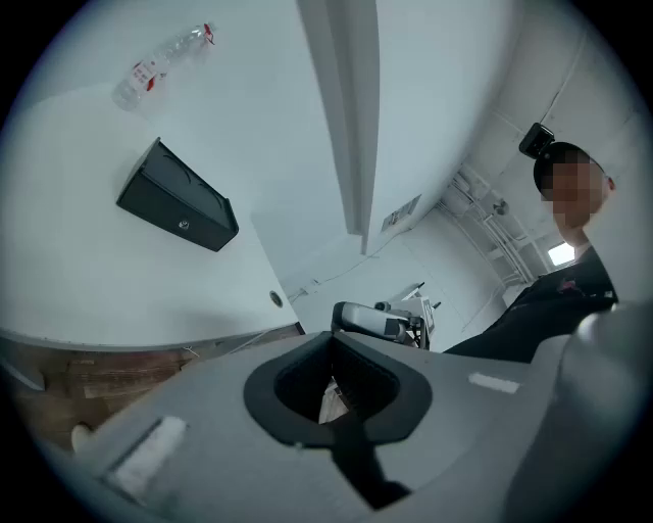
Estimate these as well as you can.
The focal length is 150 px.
Question: What is the true 3D distance from point (378, 203) to point (231, 306)? Answer in centimetres. Round it.
Answer: It's about 106cm.

Question: Need to know the nearer one: point (374, 285) or point (378, 203).
Answer: Closer: point (378, 203)

Question: Estimate the extra distance from the camera to point (348, 151) compared with point (231, 306). Answer in centimetres. Round it.
Answer: Roughly 44cm farther from the camera.

